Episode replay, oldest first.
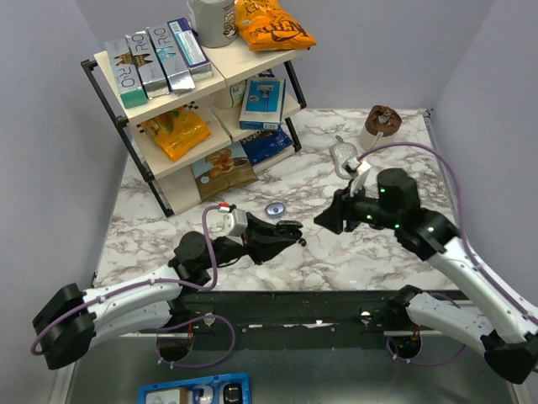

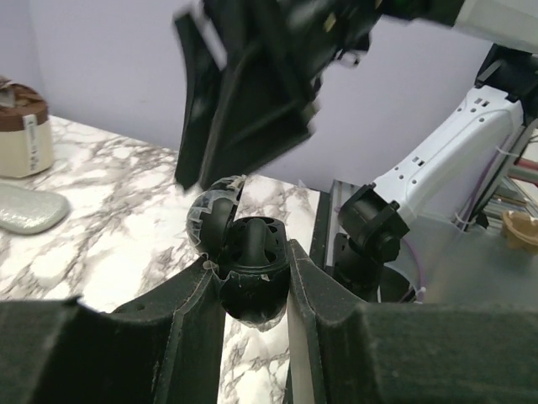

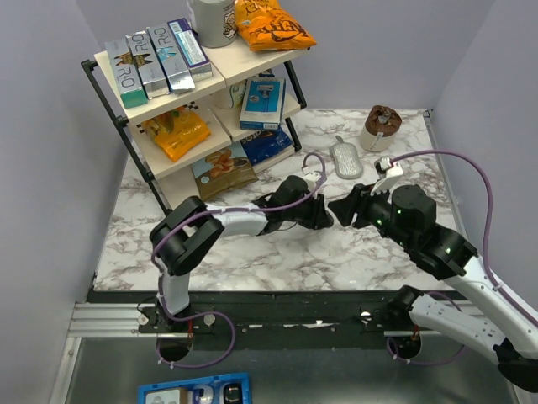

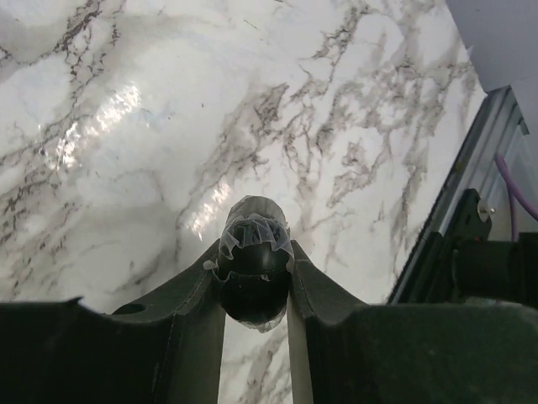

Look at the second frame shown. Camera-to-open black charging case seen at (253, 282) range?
3.9 inches
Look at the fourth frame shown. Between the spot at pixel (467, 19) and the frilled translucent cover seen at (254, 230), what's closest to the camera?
the frilled translucent cover seen at (254, 230)
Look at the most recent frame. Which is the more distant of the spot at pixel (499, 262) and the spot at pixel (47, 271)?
the spot at pixel (499, 262)
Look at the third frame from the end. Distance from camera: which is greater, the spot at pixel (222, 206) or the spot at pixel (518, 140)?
the spot at pixel (518, 140)
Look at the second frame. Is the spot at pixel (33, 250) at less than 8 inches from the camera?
nope
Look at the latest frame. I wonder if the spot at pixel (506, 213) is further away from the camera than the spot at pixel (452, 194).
yep
